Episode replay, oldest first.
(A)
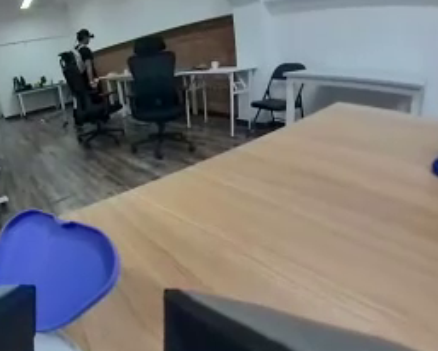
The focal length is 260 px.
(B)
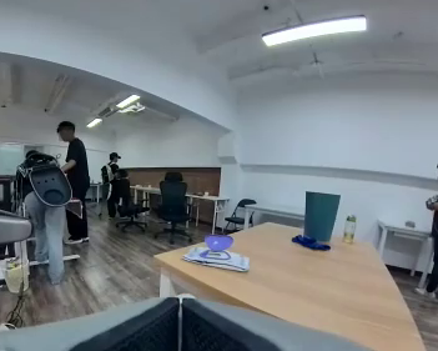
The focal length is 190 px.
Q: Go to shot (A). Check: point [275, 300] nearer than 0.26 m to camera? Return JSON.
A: {"answer": true}
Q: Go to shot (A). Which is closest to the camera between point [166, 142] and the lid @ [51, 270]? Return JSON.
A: {"answer": "lid @ [51, 270]"}
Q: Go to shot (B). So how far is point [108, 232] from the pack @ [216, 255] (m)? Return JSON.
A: {"answer_m": 3.04}
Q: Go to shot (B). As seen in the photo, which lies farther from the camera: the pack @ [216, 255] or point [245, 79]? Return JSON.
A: {"answer": "point [245, 79]"}
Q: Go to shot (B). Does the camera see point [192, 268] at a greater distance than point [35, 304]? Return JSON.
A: {"answer": false}
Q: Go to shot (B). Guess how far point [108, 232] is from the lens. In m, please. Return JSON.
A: {"answer_m": 2.83}
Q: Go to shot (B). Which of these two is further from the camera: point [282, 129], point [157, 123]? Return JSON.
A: {"answer": "point [157, 123]"}
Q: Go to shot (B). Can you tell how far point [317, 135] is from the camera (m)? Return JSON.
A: {"answer_m": 3.16}
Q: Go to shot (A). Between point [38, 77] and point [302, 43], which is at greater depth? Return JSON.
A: {"answer": "point [38, 77]"}
